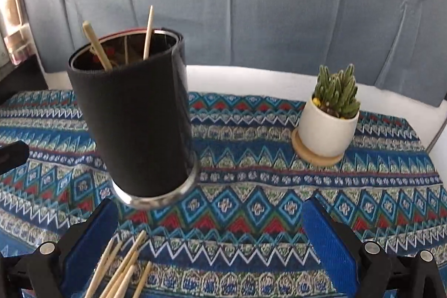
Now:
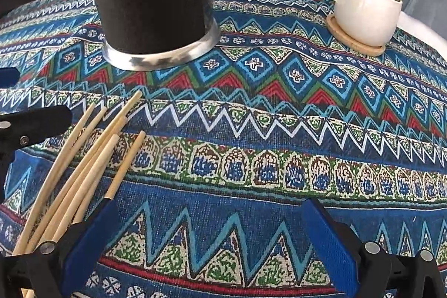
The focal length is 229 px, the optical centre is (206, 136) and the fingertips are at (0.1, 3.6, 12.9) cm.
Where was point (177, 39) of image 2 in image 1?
[166, 185]
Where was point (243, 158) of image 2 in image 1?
[215, 279]
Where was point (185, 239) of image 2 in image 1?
out of view
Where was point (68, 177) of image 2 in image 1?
[103, 288]
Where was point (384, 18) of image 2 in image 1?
[341, 134]
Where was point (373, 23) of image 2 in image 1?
[331, 140]
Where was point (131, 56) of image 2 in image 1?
[132, 197]
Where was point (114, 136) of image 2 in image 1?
[132, 265]
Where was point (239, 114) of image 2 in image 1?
[212, 249]
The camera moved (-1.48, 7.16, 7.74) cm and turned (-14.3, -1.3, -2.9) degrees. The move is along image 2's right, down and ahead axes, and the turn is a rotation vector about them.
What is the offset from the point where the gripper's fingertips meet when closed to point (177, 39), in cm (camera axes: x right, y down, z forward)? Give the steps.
Match in image 1: (166, 185)
Lens distortion: too large to triangulate
Depth ≈ 17.1 cm
Right of the camera ≈ -2.4 cm
Down from the camera ≈ -7.8 cm
From the fingertips = (right, down, depth) − fingertips = (-2.4, -7.8, 17.1) − (0.1, 3.6, 12.9) = (-2.5, -11.4, 4.2) cm
Between the fingers? no
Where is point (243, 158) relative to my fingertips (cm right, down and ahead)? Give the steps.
Match in image 1: (215, 279)
Lens distortion: too large to triangulate
Depth ≈ 13.3 cm
Right of the camera = (x − centre x) × depth / focal length = (243 − 206) × 13.3 / 229 = 2.1 cm
Down from the camera = (y − centre y) × depth / focal length = (158 − 136) × 13.3 / 229 = 1.3 cm
From the fingertips = (right, down, depth) − fingertips = (2.1, 1.3, 13.3) − (0.1, 3.6, 12.9) = (2.0, -2.3, 0.4) cm
Between the fingers? no
